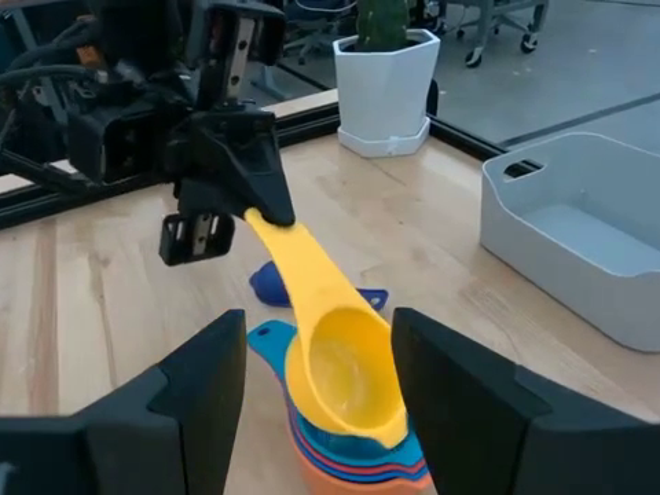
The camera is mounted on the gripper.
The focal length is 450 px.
Q: Ignoring left-right and up-down, how far ahead of the fingers along the gripper's axis is the yellow cup at <341, 376> (cm)? Leave out the unit.
A: 9.8
Q: What planar move lines the claw up with the yellow cup at <341, 376>, no forward motion (cm)? Leave out the unit. Count right and down as positive.
A: (2.4, 8.7)
